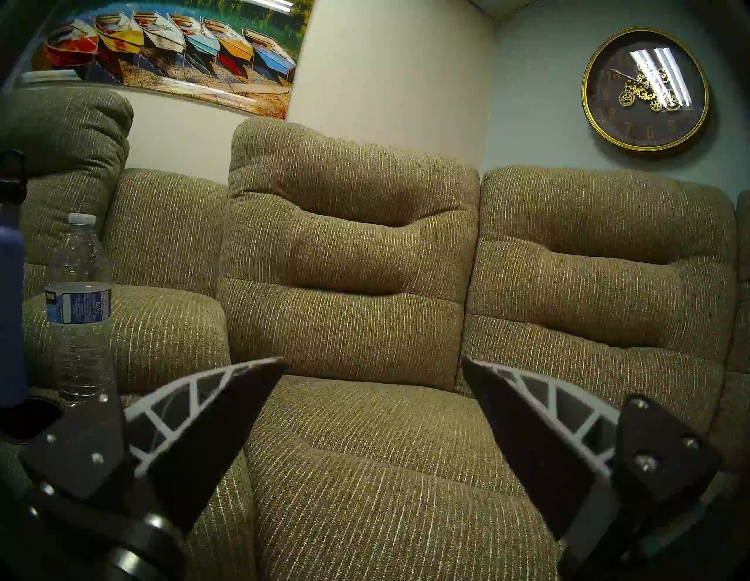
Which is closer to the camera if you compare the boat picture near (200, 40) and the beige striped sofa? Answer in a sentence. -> Between the boat picture near (200, 40) and the beige striped sofa, the one more in the foreground is the beige striped sofa.
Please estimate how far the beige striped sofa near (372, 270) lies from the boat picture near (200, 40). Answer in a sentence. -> The estimated distance from the boat picture near (200, 40) to the beige striped sofa near (372, 270) is 109.2 centimeters.
